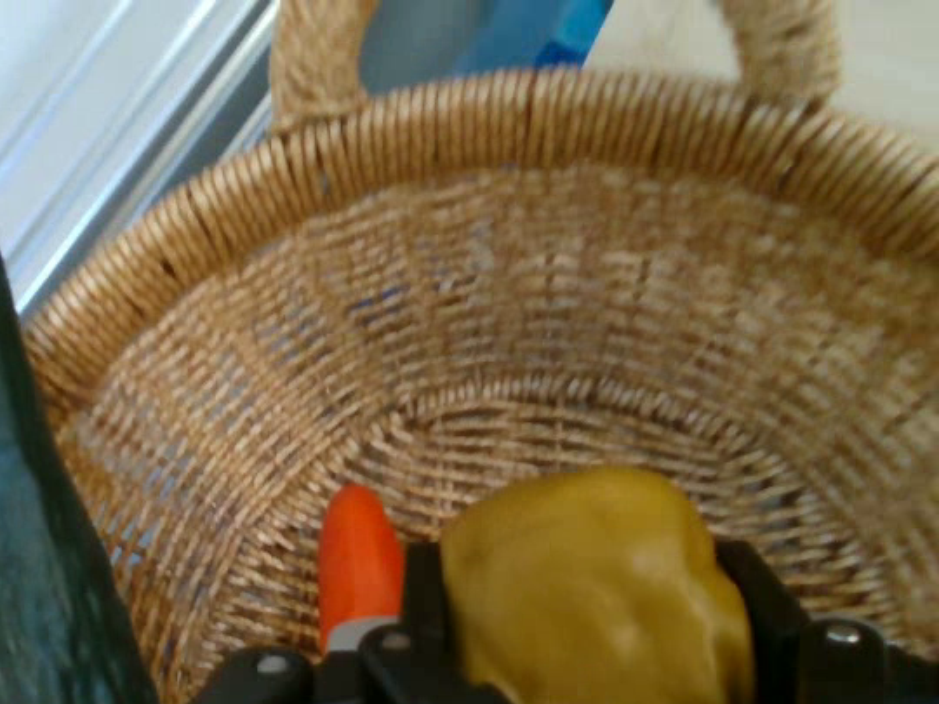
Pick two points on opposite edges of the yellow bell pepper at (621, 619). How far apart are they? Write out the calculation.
True size ≈ 4.1 cm
Opposite edges: (455, 644), (742, 601)
Size in the image = √((742 - 455)² + (644 - 601)²) = 290 px
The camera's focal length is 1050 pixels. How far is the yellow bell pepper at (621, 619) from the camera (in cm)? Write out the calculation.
Distance = focal length · true size / size in the image = 1050 · 4.1 / 290 = 14.8 cm
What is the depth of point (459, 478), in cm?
26.6
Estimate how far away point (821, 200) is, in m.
0.205
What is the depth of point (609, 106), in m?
0.211
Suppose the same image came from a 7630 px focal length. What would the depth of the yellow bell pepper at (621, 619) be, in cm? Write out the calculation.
Distance = focal length · true size / size in the image = 7630 · 4.1 / 290 = 107.9 cm
